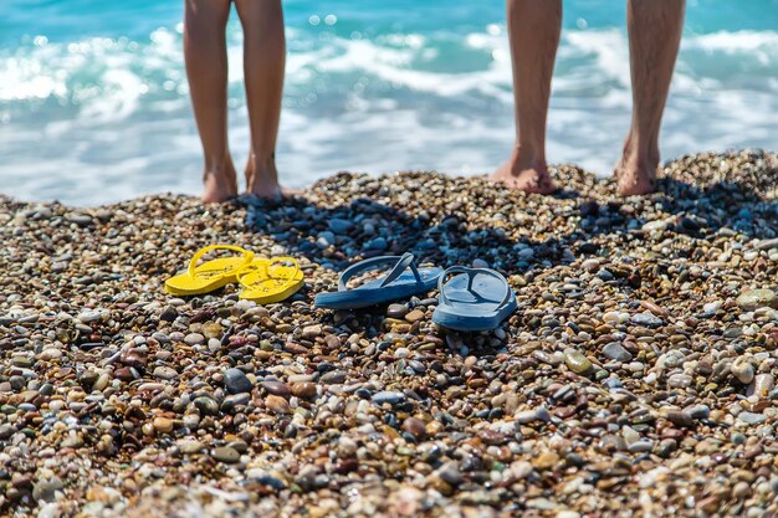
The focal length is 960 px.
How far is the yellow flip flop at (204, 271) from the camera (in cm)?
370.1
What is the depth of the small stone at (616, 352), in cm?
297.9
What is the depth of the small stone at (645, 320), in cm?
318.8
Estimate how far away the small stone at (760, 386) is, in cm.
275.2
